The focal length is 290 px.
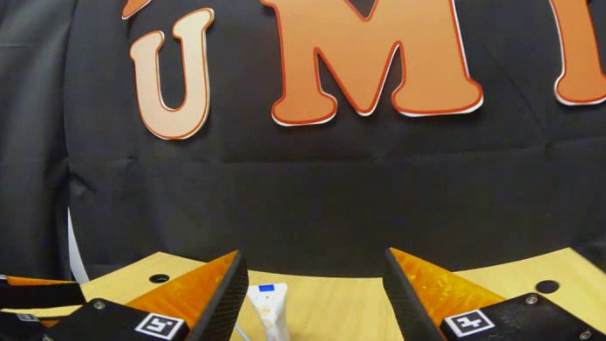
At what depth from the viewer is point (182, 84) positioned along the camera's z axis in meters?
0.54

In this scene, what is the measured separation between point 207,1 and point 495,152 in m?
0.65

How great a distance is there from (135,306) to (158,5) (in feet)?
2.38

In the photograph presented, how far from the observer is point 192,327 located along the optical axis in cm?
8.2

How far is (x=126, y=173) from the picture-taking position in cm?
62.3

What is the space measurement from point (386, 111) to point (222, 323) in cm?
40.5

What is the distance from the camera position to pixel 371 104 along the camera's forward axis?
42.6cm

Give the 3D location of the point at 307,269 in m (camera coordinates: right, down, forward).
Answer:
(0.008, 0.232, 0.548)

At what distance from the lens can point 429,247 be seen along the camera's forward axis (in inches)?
18.04

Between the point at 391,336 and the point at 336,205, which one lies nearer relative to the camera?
the point at 391,336

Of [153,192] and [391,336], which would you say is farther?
[153,192]

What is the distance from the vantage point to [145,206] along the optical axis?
2.113ft

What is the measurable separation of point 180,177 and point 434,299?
601 mm

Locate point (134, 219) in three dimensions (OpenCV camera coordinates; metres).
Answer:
(-0.452, 0.163, 0.651)

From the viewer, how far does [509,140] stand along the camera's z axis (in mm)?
368

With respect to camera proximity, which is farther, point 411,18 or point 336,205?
point 336,205

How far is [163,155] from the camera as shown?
0.59 metres
